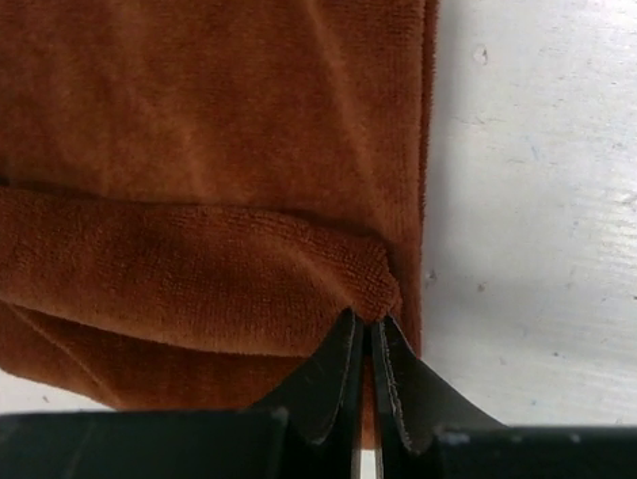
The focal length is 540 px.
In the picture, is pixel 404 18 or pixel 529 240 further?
pixel 529 240

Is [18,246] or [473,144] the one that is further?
[18,246]

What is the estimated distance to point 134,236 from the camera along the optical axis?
0.167m

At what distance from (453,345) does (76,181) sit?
0.430 feet

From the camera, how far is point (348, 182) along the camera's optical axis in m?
0.145

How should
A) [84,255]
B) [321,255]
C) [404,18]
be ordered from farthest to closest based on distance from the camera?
[84,255] → [321,255] → [404,18]

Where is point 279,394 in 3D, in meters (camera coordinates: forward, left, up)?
(0.088, 0.006, -0.025)

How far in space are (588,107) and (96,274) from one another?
14.5cm

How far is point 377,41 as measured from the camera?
127 mm

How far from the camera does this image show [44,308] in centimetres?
17.3

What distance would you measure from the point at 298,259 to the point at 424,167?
0.042 metres

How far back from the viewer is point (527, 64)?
0.131 meters

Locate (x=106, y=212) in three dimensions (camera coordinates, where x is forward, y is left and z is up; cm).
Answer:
(17.2, 6.5, 0.8)

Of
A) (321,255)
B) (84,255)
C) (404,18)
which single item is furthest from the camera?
(84,255)

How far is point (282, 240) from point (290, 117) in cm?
3.4

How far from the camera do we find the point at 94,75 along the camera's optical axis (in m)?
0.162

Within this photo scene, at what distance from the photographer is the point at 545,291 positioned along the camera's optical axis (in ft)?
0.491

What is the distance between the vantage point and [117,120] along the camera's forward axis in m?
0.165

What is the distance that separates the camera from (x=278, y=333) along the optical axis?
0.154m

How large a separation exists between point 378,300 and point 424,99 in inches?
2.04

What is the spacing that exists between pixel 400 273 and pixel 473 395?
0.058 m

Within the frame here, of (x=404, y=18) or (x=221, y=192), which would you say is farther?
(x=221, y=192)

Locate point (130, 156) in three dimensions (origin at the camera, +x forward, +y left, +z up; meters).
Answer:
(0.168, 0.056, 0.025)
